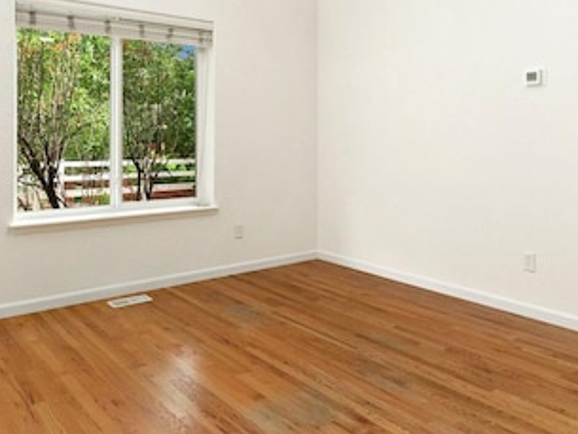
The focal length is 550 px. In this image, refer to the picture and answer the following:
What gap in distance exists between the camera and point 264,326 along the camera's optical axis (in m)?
3.68

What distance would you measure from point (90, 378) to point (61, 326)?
869 mm

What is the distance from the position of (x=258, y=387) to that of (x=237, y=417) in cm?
31

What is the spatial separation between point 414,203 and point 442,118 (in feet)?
2.46

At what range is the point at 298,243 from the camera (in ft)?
17.9

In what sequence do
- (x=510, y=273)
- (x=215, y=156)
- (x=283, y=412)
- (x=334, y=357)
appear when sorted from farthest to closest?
1. (x=215, y=156)
2. (x=510, y=273)
3. (x=334, y=357)
4. (x=283, y=412)

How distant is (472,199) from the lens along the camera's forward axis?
4.16 meters

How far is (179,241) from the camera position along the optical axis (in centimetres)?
463

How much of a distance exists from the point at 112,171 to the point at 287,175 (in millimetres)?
1671

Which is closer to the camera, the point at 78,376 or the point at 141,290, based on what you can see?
the point at 78,376

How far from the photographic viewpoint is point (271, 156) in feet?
16.9

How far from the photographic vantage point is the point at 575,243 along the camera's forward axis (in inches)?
142

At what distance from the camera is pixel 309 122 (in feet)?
17.7

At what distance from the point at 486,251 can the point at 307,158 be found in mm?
2006

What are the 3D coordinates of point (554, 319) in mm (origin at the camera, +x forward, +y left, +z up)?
(3741, -1743, -655)

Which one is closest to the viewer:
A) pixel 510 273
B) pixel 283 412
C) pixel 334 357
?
pixel 283 412

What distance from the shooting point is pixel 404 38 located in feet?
14.7

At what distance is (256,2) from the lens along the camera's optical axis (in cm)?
484

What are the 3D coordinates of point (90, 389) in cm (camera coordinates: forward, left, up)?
(279, 99, -84)

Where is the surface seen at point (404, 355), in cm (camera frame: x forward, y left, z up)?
(324, -65, -77)

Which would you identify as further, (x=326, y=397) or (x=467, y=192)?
(x=467, y=192)

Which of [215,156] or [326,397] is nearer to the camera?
[326,397]

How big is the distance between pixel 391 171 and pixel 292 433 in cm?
282
